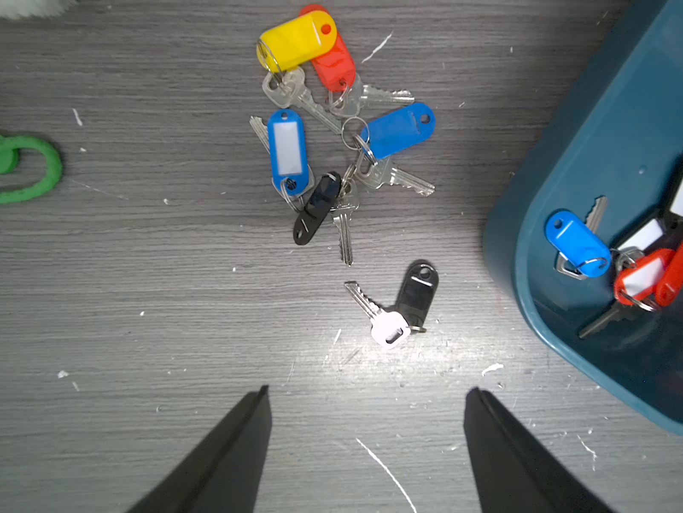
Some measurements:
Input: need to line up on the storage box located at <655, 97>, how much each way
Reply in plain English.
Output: Shift 7.4 inches to the right and 3.4 inches up.
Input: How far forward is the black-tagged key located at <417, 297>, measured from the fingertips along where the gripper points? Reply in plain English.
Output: 3.8 inches from the fingertips.
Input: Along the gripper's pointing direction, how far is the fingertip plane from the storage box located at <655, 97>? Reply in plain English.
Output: About 5.5 inches.
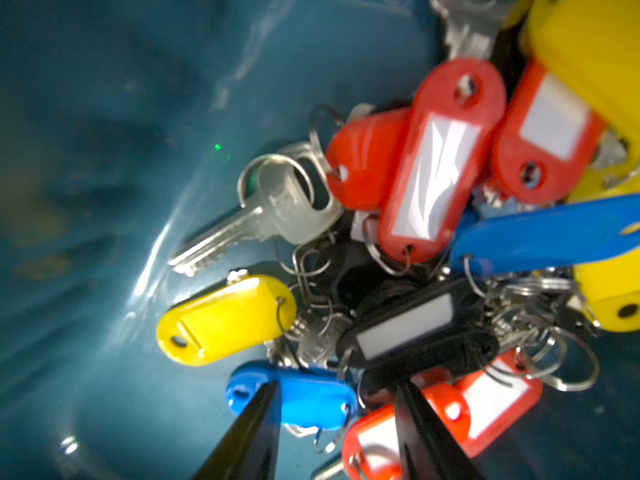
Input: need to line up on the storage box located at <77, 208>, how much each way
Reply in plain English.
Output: Shift 2.3 inches to the left and 2.7 inches up.
